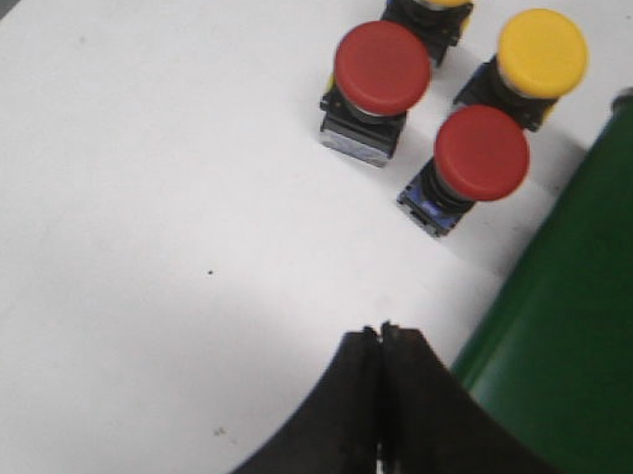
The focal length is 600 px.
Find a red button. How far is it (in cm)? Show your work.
Location: (381, 68)
Edges: (347, 34), (415, 102)
Size in the image = sqrt((415 - 347)**2 + (102 - 34)**2) = 96 px
True size ~ 3.8 cm
Distance = focal length * true size / size in the image = 600 * 3.8 / 96 = 23.8 cm
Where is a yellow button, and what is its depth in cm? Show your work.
Location: (542, 47)
Edges: (496, 53), (586, 53)
Size in the image = 586 - 496 = 90 px
True size ~ 3.8 cm
Distance = focal length * true size / size in the image = 600 * 3.8 / 90 = 25.3 cm
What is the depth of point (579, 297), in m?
0.238
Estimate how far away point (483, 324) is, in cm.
23.7
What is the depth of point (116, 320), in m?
0.276
